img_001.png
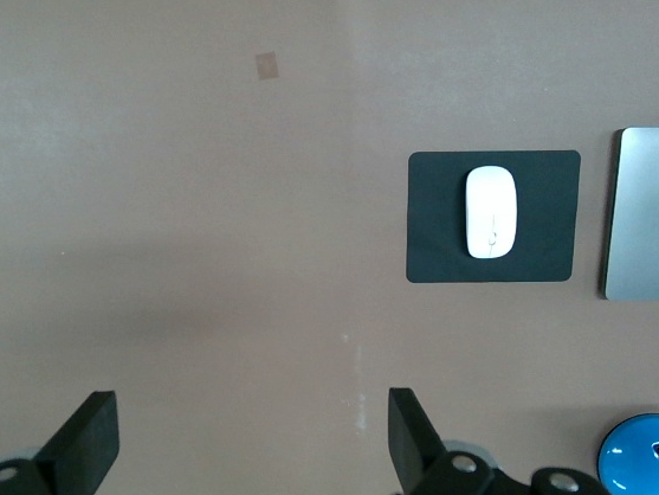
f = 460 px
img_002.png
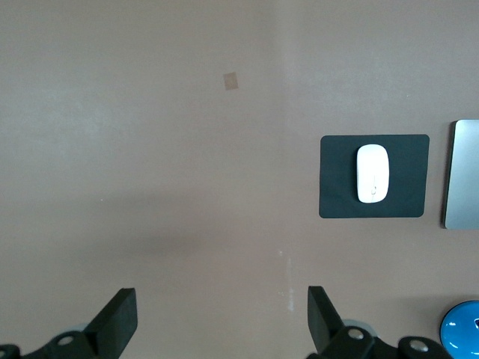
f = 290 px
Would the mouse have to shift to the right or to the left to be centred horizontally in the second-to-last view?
left
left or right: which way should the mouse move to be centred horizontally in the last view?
left
